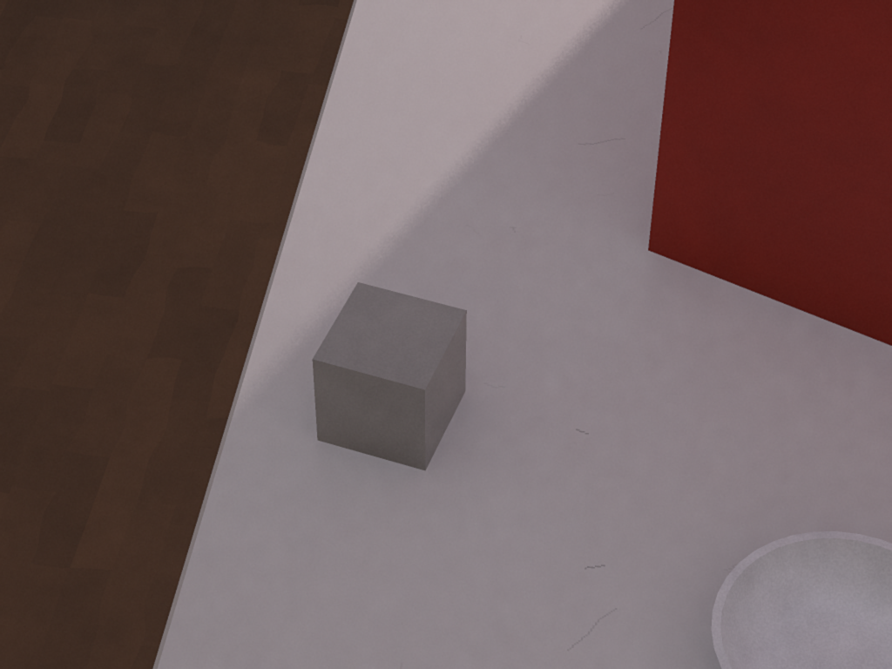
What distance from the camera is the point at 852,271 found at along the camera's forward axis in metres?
0.732

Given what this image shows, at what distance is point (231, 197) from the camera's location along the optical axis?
2040 mm

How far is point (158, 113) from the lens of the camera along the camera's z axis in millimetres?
2141

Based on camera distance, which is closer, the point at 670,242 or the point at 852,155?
the point at 852,155

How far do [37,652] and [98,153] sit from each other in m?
0.657

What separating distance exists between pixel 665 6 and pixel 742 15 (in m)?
0.222

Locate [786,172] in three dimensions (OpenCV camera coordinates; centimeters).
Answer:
(12.6, -6.0, 71.9)

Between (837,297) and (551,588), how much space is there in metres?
0.174

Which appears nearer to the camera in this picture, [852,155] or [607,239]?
[852,155]

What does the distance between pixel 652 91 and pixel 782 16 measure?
183 millimetres

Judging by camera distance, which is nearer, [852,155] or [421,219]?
[852,155]

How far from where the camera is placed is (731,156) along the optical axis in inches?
28.68

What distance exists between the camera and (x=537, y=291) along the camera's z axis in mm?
765

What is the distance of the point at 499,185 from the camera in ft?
2.660

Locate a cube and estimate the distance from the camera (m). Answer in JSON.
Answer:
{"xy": [390, 375], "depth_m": 0.673}

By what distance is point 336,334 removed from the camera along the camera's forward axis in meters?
0.688

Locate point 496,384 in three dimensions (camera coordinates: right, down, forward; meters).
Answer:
(0.019, 0.019, 0.729)

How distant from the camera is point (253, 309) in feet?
6.297
